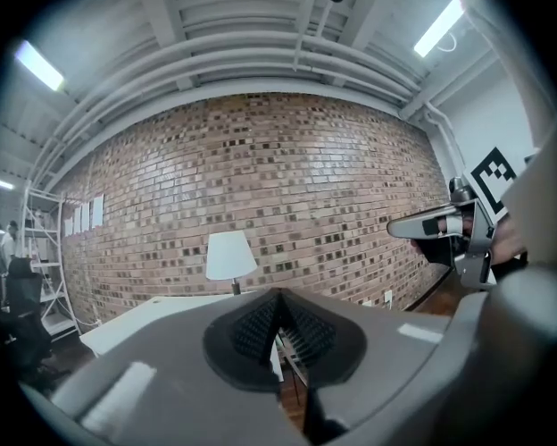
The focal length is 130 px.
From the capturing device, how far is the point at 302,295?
9.5cm

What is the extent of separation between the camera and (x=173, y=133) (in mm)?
811

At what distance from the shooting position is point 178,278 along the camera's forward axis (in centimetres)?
72.8

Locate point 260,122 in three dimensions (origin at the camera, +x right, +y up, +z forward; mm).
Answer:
(-143, 787, 908)

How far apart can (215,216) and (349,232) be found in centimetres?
92.4

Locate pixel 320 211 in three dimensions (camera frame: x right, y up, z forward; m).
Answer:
(0.283, 0.079, 0.893)

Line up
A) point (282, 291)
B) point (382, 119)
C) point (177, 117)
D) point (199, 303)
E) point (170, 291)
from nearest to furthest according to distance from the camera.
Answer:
point (282, 291), point (199, 303), point (170, 291), point (177, 117), point (382, 119)

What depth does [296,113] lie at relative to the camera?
964mm

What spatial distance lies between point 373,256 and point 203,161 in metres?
1.46

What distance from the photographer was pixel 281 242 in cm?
83.9

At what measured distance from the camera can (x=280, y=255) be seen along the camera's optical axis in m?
0.83

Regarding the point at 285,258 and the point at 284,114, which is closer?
the point at 285,258

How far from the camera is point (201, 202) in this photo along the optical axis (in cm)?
79.7

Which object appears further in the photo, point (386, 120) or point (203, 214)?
point (386, 120)

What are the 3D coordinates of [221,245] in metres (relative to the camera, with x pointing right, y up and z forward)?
(-0.213, -0.084, 0.479)

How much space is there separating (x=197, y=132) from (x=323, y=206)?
1115 millimetres

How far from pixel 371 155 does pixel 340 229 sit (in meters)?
0.80

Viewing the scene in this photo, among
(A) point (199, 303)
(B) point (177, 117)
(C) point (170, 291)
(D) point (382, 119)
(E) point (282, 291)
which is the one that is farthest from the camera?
(D) point (382, 119)

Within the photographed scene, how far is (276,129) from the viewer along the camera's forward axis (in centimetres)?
91.8

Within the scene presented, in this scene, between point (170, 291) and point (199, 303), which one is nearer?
point (199, 303)

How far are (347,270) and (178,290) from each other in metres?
1.18

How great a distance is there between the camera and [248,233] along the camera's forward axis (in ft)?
2.68

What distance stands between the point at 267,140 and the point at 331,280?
1099 mm
